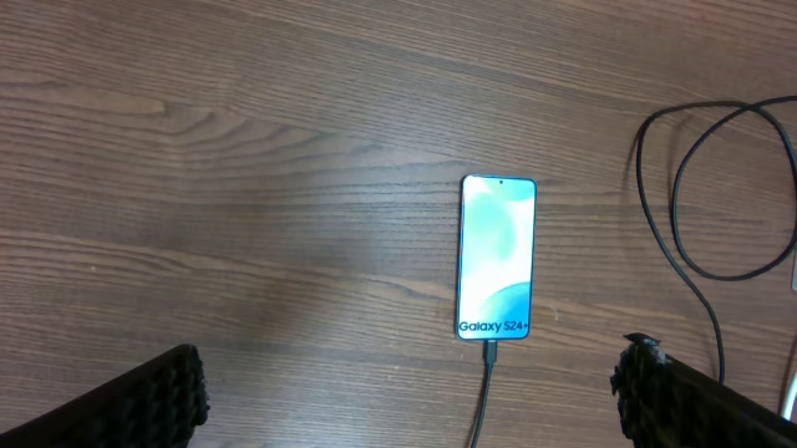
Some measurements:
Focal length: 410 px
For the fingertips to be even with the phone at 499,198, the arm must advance 287 mm.
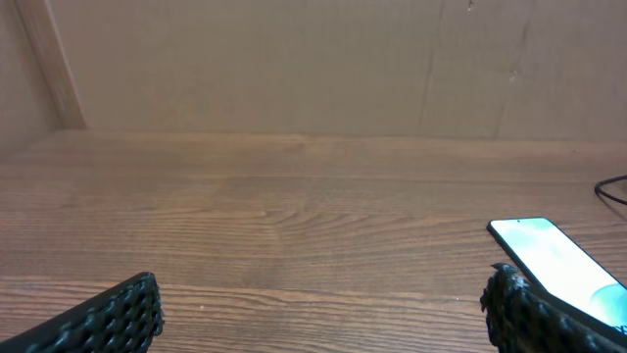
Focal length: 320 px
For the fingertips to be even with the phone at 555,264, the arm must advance 175 mm.
